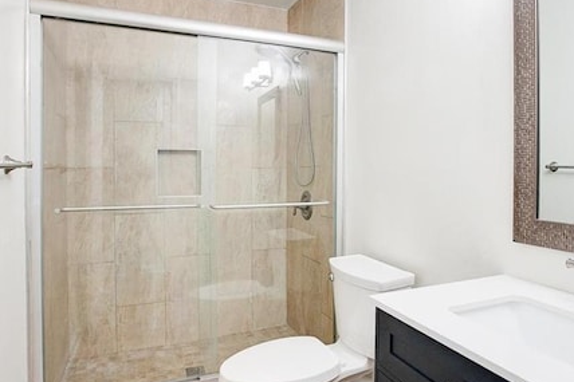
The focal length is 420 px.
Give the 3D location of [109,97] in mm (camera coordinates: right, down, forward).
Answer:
(-960, -510, 2425)

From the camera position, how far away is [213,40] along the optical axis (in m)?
2.21

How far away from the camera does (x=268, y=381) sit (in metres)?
1.49

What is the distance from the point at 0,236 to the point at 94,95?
1.13 m

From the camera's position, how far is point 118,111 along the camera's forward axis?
2420 millimetres

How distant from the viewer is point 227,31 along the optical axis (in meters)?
2.18

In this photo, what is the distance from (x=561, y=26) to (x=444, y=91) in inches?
18.1

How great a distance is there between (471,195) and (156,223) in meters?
1.68

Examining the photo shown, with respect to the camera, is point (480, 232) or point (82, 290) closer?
point (480, 232)

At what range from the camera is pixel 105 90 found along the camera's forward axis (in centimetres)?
242

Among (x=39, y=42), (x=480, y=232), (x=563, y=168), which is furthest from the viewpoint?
(x=39, y=42)

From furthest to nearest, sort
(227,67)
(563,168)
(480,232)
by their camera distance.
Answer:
(227,67) → (480,232) → (563,168)

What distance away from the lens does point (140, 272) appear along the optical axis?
99.5 inches

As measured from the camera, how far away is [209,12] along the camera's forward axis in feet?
9.94

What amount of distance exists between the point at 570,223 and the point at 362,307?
833mm

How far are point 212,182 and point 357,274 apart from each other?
971 mm

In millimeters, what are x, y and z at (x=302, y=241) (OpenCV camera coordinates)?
(96, 299, 2478)

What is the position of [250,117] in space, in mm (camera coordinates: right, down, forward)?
(-195, -403, 2369)

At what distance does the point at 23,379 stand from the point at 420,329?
1.60 m

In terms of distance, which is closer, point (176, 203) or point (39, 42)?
point (39, 42)

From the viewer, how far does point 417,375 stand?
1.00 m

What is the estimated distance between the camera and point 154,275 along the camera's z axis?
8.27 feet

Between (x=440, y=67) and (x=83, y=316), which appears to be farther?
(x=83, y=316)
